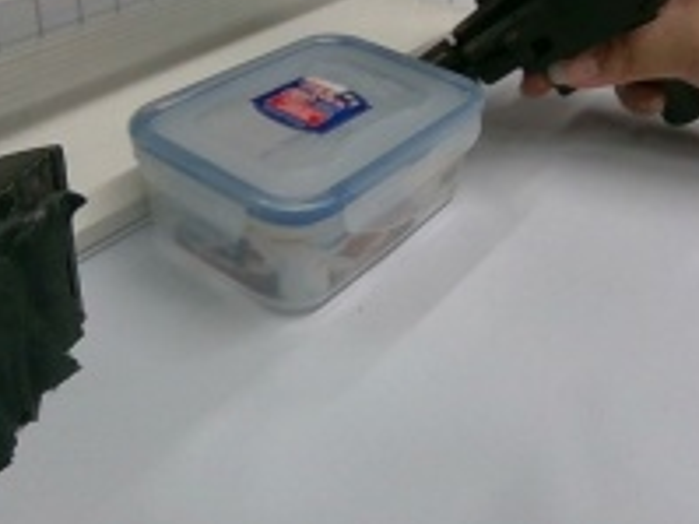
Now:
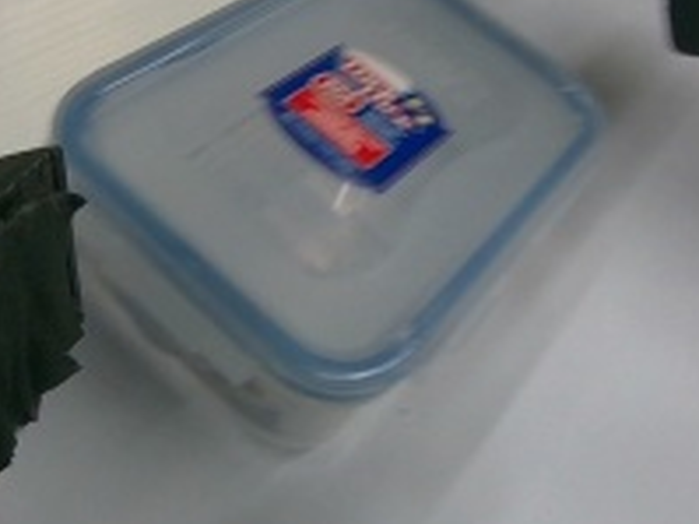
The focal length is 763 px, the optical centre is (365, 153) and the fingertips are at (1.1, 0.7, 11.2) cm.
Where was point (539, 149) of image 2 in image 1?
[435, 111]
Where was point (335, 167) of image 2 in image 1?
[295, 126]
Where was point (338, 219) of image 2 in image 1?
[296, 147]
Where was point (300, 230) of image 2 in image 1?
[272, 153]
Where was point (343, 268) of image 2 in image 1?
[298, 166]
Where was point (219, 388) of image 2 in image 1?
[238, 271]
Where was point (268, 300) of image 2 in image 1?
[251, 181]
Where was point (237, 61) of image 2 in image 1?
[238, 88]
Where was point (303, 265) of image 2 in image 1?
[273, 166]
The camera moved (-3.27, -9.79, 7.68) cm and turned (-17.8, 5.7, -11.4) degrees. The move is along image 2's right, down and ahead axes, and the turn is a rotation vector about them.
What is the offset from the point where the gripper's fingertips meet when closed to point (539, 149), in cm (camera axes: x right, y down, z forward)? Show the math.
In image 1: (435, 111)
Lens distortion: small
Without the rotation = (435, 111) rotated by (17.8, -5.7, 11.4) degrees = (393, -128)
Parallax in y = -128 - 149 = -277 px
Pixels from centre = -128 - 153 = -281 px
Depth = (focal length * move down - pixels from centre * move ahead) / parallax = (763 * (-9.79) - (-281) * 7.68) / (-277) = (-7469.77 - (-2158.08)) / (-277) = -5311.69 / (-277) = 19.2 cm
Right of the camera = (x - centre x) * depth / focal length = (539 - 365) * 19.2 / 763 = 4.4 cm
Down from the camera = (y - centre y) * depth / focal length = (149 - 153) * 19.2 / 763 = -0.1 cm
Offset = (right, down, depth) - fingertips = (4.4, -0.1, 19.2) - (1.1, 0.7, 11.2) = (3.3, -0.8, 8.0) cm
Between the fingers? no
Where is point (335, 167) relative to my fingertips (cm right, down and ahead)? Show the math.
In image 1: (295, 126)
Lens distortion: small
Without the rotation = (295, 126) rotated by (17.8, -5.7, 11.4) degrees = (242, -146)
Parallax in y = -146 - 167 = -313 px
Pixels from centre = -146 - 153 = -299 px
Depth = (focal length * move down - pixels from centre * move ahead) / parallax = (763 * (-9.79) - (-299) * 7.68) / (-313) = (-7469.77 - (-2296.32)) / (-313) = -5173.45 / (-313) = 16.5 cm
Right of the camera = (x - centre x) * depth / focal length = (335 - 365) * 16.5 / 763 = -0.6 cm
Down from the camera = (y - centre y) * depth / focal length = (167 - 153) * 16.5 / 763 = 0.3 cm
Offset = (right, down, depth) - fingertips = (-0.6, 0.3, 16.5) - (1.1, 0.7, 11.2) = (-1.7, -0.4, 5.3) cm
Between the fingers? no
